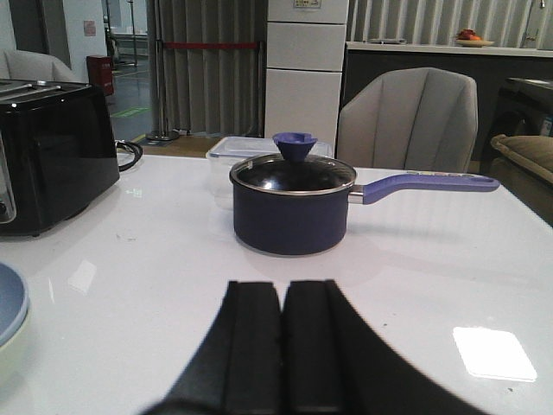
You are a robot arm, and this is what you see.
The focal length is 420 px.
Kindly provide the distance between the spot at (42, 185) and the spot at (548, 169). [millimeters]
1418 millimeters
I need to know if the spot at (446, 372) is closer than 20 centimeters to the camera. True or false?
False
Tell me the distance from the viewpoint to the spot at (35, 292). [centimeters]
46.0 centimeters
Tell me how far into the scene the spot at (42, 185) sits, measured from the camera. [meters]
0.552 meters
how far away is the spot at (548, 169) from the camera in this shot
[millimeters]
1358 millimeters
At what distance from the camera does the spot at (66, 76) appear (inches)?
65.8 inches
